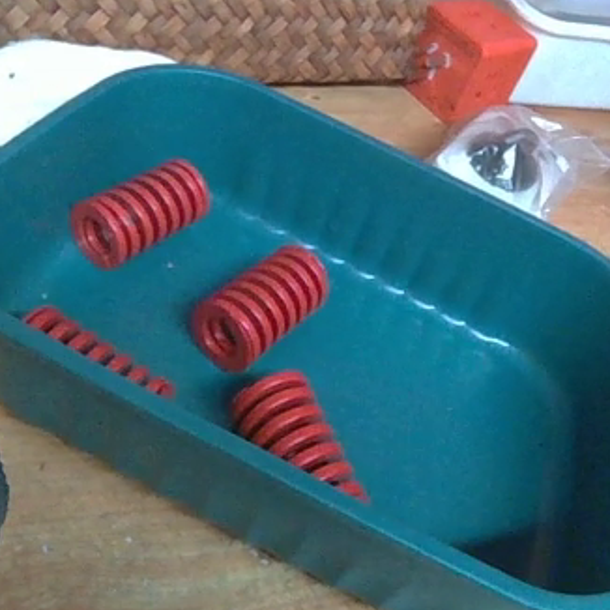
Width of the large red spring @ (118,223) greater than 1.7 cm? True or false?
true
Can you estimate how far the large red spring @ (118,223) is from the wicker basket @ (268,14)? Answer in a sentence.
The wicker basket @ (268,14) and the large red spring @ (118,223) are 16.3 cm apart.
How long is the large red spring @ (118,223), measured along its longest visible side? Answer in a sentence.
The length of the large red spring @ (118,223) is about 5.7 cm.
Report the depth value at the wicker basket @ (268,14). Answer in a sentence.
The distance from the camera to the wicker basket @ (268,14) is 39.4 cm.
